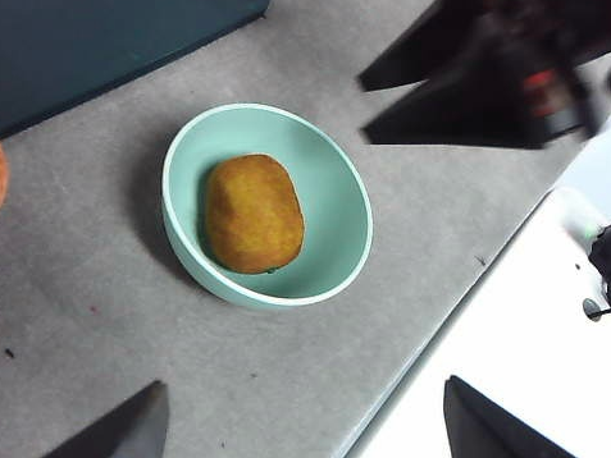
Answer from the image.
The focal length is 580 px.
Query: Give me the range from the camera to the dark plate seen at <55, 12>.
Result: around 14.3 inches
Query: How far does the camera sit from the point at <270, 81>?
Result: around 16.7 inches
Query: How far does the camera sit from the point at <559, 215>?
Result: around 19.9 inches
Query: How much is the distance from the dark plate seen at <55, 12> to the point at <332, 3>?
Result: around 8.8 inches
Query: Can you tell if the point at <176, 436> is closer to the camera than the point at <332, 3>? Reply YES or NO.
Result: YES
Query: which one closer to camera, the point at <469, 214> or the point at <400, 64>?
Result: the point at <400, 64>
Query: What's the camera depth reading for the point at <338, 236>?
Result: around 13.8 inches
